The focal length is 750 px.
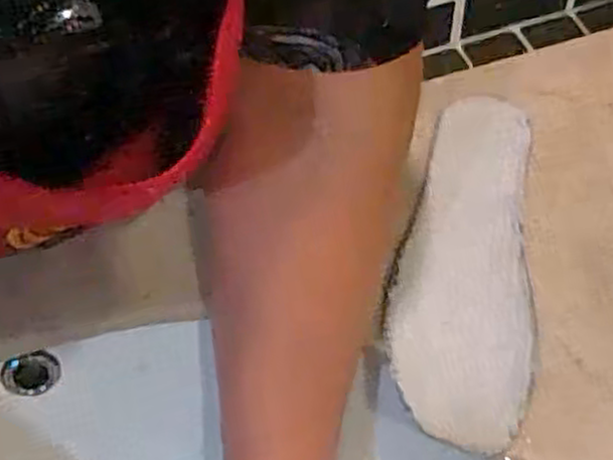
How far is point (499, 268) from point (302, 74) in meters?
0.174

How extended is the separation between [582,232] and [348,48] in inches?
8.39

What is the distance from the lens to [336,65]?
296 millimetres

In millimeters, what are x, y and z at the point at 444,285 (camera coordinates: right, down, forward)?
(77, 31, 413)

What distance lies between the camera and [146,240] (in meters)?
0.436

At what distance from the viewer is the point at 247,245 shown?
34.7cm

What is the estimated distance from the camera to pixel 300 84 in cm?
31.0

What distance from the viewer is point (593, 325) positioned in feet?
1.293

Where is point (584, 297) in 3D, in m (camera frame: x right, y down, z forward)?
(0.153, 0.037, 0.403)

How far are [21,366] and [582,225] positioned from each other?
1.105 feet

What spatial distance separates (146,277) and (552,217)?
0.238m

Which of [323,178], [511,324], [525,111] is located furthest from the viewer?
[525,111]

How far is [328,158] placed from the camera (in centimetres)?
32.2

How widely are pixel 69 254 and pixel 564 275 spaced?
0.917 ft

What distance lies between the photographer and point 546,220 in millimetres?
429

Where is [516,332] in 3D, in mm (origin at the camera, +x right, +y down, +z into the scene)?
(111, 54, 388)

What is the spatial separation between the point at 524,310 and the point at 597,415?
6.3 centimetres

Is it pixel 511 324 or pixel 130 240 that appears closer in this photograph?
pixel 511 324

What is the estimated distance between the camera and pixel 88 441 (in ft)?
1.585

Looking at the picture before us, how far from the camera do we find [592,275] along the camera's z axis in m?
0.413

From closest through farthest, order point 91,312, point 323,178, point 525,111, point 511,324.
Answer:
point 323,178 → point 511,324 → point 91,312 → point 525,111

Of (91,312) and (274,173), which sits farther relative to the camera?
(91,312)

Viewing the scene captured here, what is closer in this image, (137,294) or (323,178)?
(323,178)
